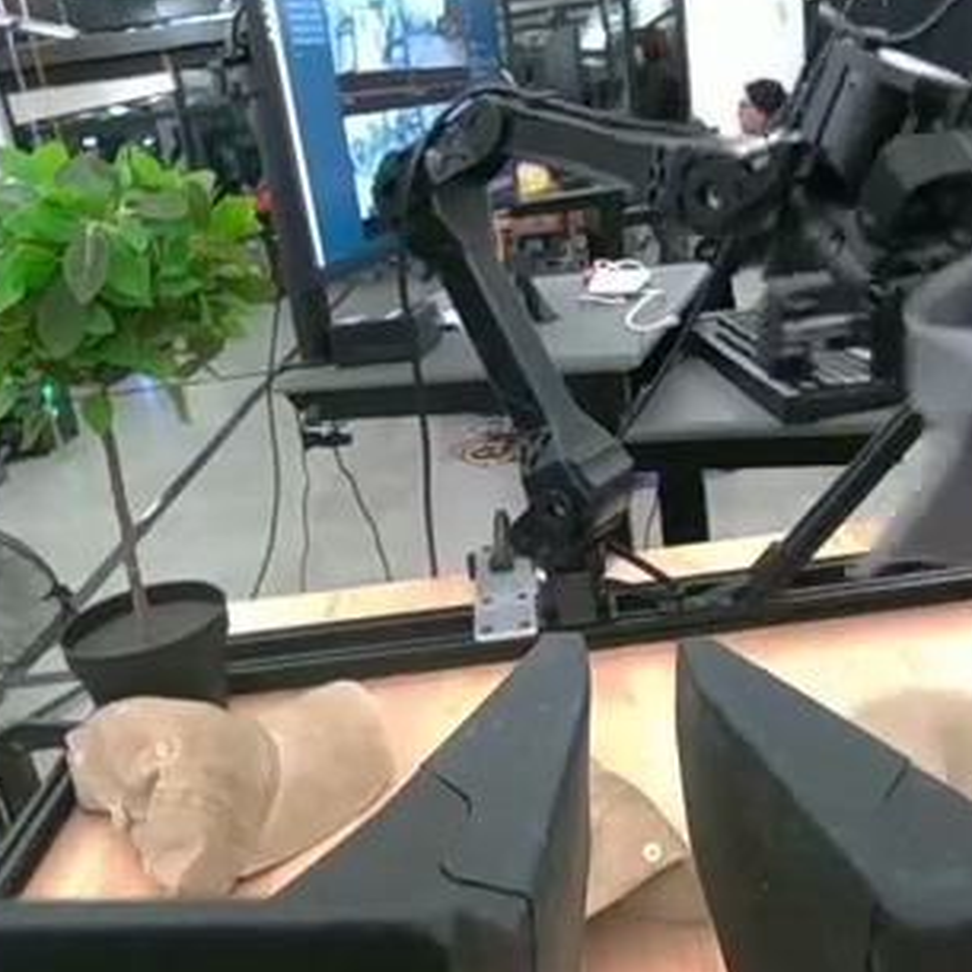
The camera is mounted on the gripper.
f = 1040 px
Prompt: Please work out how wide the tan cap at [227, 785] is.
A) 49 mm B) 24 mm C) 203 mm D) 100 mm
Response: D)

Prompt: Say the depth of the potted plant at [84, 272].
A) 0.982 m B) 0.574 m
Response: B)

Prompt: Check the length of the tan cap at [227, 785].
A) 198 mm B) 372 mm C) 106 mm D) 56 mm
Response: A)

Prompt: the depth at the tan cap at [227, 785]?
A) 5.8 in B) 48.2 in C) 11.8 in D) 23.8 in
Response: D)

